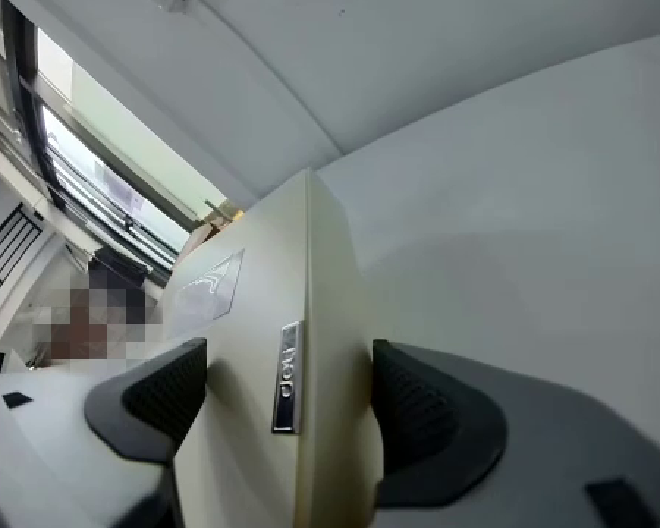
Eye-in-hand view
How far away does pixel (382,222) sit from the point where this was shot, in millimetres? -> 247 mm
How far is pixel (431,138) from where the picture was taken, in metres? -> 0.264 m
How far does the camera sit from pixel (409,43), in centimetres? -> 24.8 cm
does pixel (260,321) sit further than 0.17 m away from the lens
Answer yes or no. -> no
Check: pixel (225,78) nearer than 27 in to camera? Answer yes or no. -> yes
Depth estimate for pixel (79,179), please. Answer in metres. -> 1.101 m
